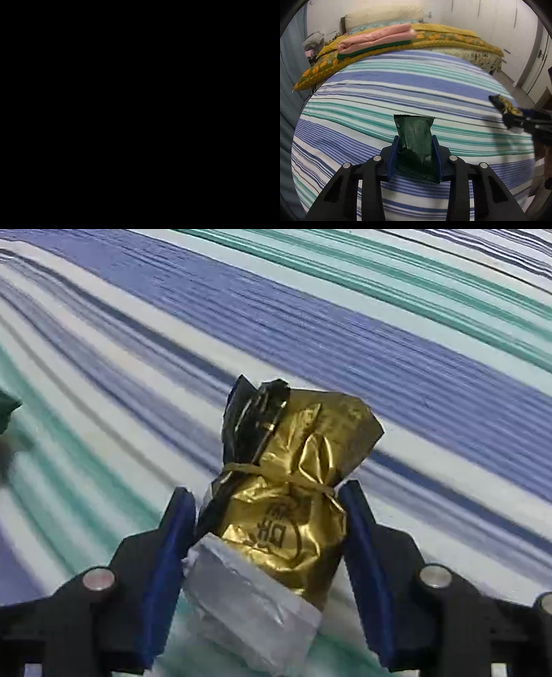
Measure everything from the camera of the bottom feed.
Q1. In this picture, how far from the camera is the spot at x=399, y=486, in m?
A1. 0.165

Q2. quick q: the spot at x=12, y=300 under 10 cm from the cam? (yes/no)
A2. No.

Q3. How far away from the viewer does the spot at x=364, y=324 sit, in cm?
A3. 20.7

